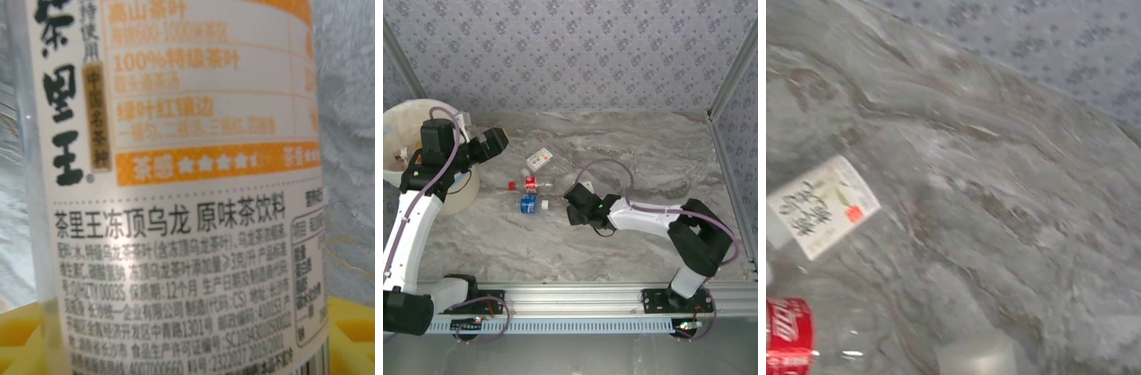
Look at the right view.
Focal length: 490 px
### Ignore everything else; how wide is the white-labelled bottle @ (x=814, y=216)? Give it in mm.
Approx. 59 mm

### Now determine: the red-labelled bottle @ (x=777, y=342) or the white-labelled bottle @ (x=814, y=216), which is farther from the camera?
The white-labelled bottle

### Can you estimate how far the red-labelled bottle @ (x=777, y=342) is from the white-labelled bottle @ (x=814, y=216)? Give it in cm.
Approx. 9.8 cm

